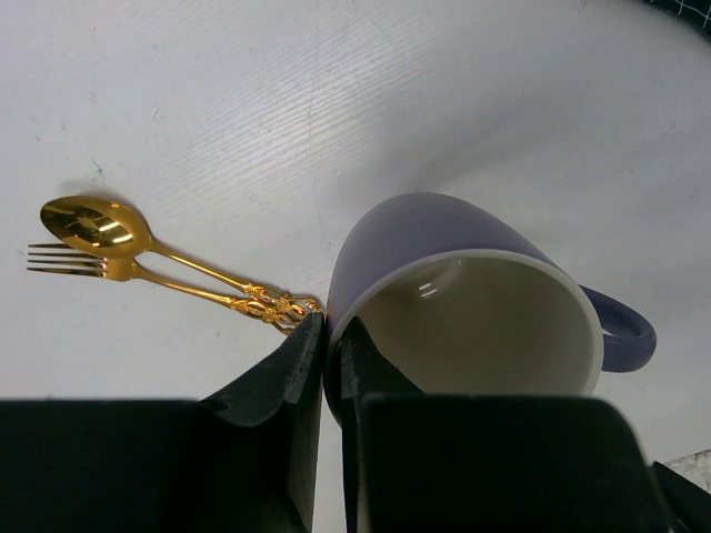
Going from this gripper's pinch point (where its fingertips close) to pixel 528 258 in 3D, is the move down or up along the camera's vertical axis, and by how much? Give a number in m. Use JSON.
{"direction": "up", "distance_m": 0.021}

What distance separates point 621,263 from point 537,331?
0.19 metres

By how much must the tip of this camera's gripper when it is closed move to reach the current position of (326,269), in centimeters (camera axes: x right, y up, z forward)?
(-1.2, 2.0, 16.6)

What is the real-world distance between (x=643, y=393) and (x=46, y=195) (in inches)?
18.75

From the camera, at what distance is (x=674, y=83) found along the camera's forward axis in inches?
10.32

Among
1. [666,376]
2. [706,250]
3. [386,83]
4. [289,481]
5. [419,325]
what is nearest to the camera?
[289,481]

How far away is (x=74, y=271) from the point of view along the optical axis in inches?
12.55

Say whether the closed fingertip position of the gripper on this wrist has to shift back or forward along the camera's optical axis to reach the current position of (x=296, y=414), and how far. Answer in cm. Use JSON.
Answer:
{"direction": "back", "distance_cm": 7.0}

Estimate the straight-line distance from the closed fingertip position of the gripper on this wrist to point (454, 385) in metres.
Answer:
0.06

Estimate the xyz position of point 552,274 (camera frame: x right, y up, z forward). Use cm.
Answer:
(5.6, 0.0, 11.9)

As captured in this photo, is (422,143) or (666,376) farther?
(666,376)

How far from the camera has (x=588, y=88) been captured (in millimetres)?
265

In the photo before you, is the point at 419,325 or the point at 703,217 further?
the point at 703,217

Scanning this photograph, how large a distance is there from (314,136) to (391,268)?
18.8 centimetres

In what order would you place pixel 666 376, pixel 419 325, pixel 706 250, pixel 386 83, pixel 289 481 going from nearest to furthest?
1. pixel 289 481
2. pixel 419 325
3. pixel 386 83
4. pixel 706 250
5. pixel 666 376

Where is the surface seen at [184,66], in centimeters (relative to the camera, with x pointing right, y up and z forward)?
(-10.5, 13.1, 27.2)

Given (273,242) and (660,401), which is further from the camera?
(660,401)

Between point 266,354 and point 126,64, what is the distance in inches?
8.78

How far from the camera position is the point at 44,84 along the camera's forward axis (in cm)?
28.0

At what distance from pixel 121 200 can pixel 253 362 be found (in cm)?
15.5

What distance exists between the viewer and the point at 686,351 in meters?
0.33

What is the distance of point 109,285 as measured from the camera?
1.080 feet

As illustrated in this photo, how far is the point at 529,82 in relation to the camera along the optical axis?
266 millimetres

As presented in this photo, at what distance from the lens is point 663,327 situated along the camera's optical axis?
0.32 meters

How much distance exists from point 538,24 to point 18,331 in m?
0.44

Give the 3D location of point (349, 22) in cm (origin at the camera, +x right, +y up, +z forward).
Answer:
(-0.1, 15.1, 25.9)

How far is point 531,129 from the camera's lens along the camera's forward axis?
276 millimetres
